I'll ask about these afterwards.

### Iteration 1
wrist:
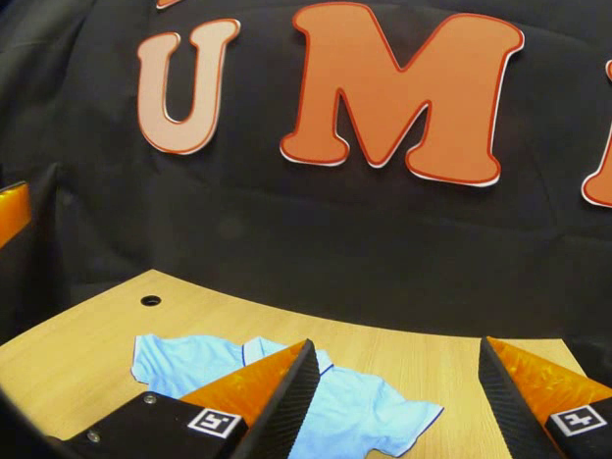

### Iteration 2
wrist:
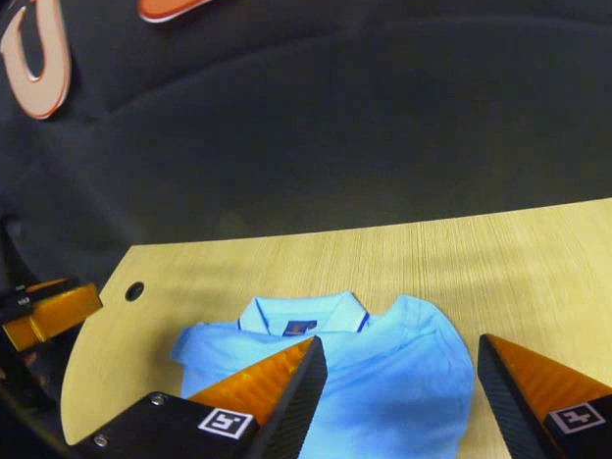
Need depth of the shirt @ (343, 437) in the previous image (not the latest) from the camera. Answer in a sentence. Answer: That's 32.7 centimetres.
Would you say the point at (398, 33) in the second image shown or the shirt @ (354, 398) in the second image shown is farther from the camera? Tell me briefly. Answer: Probably the shirt @ (354, 398) in the second image shown.
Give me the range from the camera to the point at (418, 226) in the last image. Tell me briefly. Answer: Around 40.9 centimetres.
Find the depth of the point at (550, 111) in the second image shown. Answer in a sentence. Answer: It's about 21.4 centimetres away.
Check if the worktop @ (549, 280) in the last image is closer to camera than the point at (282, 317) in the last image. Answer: Yes.
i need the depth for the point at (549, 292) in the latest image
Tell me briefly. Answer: Somewhere near 25.3 centimetres.
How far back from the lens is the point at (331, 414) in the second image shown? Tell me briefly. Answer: Roughly 25.2 centimetres.
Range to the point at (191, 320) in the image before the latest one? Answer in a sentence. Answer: The depth is 61.9 centimetres.
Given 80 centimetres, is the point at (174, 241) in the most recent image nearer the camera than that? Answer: Yes.
